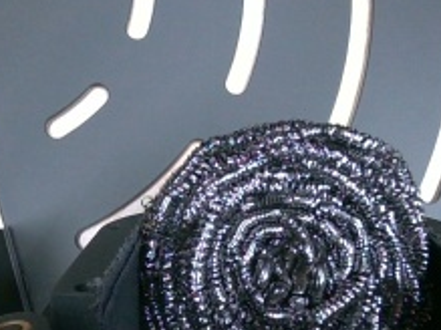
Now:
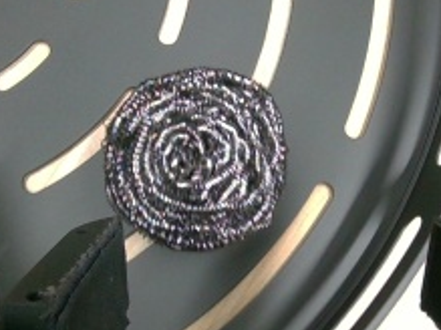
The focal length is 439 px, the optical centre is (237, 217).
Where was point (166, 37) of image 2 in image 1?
[233, 85]
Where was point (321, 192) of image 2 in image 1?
hidden
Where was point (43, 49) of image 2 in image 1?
[100, 93]
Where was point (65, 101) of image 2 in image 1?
[123, 151]
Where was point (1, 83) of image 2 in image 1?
[54, 130]
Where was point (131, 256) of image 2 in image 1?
hidden
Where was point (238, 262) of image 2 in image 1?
out of view
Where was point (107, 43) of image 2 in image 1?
[170, 89]
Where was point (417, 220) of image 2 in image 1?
out of view
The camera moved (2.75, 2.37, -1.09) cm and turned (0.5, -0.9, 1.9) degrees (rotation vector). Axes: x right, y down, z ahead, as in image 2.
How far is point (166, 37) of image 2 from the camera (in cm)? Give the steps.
In image 1: (233, 85)
Lens distortion: small
With the camera's turn undone = (233, 85) rotated by (-0.5, 0.9, -1.9) degrees = (236, 89)
Disparity in x = 236 - 166 = 70 px
Pixels from centre = 236 - 237 = -1 px
Depth = (focal length * move right - pixels from centre * move ahead) / disparity = (439 * 2.75 - (-1) * (-1.09)) / 70 = (1207.25 - 1.09) / 70 = 1206.16 / 70 = 17.2 cm
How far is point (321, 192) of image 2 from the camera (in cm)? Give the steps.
In image 1: hidden, so can't triangulate
Depth ~ 16.8 cm
